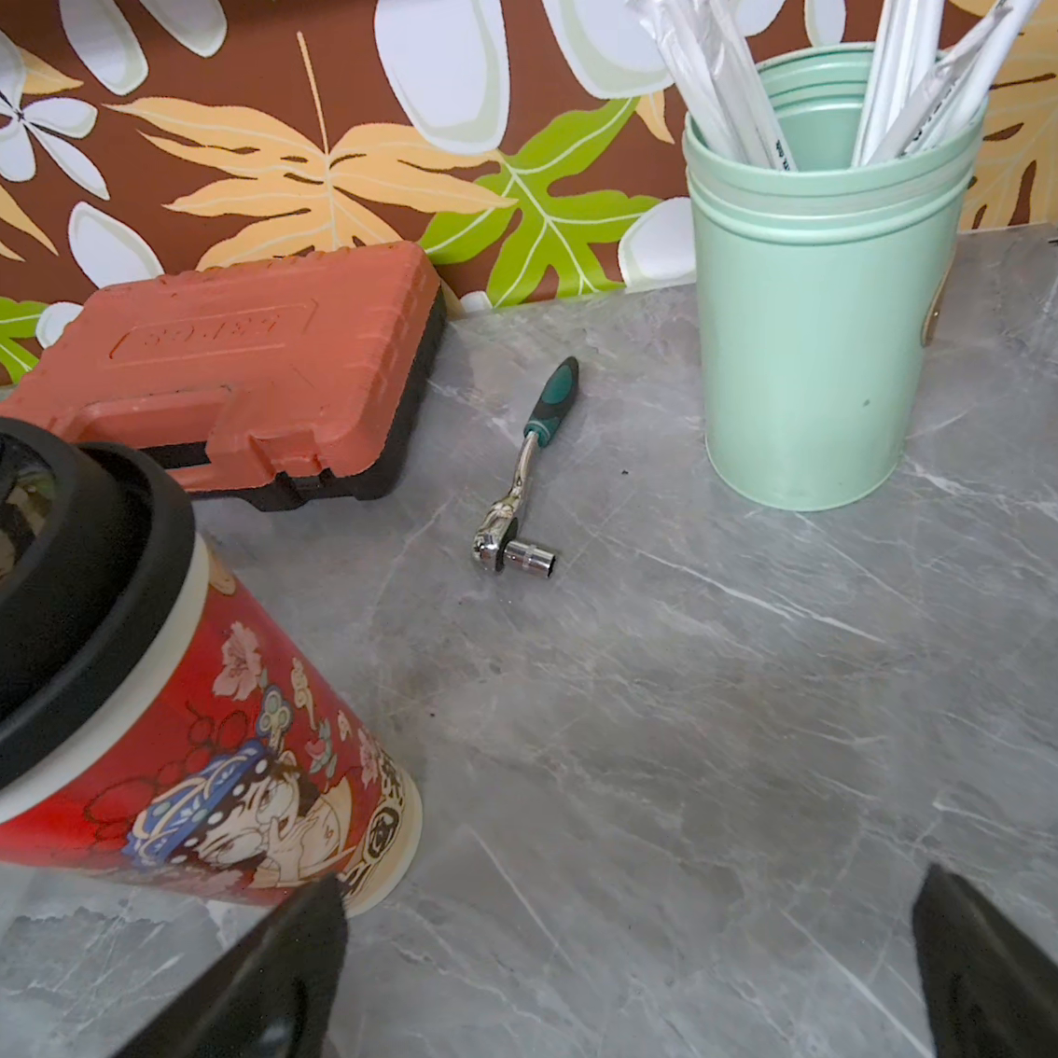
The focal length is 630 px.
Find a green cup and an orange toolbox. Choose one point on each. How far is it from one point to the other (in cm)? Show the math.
Green cup: at (826, 243), depth ≈ 21.9 cm
Orange toolbox: at (254, 370), depth ≈ 37.5 cm
Difference in the image plane ≈ 28.9 cm
Depth difference = 37.5 - 21.9 = 15.6 cm
Straight-line distance = sqrt(difference in the image plane^2 + depth difference^2) = sqrt(28.9^2 + 15.6^2) = 32.8 cm
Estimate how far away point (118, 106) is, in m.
0.408
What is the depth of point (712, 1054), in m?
0.206
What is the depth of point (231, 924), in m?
0.253
